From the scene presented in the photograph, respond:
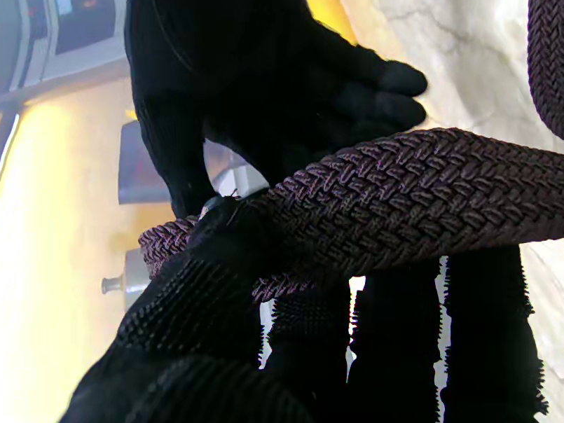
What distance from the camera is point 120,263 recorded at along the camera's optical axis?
519 millimetres

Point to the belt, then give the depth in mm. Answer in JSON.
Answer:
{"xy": [452, 188], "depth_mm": 90}

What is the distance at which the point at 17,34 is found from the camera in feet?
2.788

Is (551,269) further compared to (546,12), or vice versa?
(551,269)

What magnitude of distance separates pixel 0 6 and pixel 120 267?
77.7 cm

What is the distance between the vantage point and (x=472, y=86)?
30.7cm

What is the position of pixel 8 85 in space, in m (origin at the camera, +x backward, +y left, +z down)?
(-0.766, 0.526, -0.241)

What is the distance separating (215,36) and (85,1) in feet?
2.830

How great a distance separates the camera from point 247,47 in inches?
7.44

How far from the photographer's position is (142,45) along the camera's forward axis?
0.167 meters

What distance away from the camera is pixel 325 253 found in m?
0.101

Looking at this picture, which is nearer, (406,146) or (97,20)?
(406,146)

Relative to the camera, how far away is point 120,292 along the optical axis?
0.497 metres

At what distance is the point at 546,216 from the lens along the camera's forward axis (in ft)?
0.288

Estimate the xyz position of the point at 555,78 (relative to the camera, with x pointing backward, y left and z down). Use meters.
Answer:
(-0.190, -0.138, -0.067)

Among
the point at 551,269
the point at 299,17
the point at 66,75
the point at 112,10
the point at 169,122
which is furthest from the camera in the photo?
the point at 112,10

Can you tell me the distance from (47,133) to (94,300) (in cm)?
34.5

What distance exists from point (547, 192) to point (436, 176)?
27mm
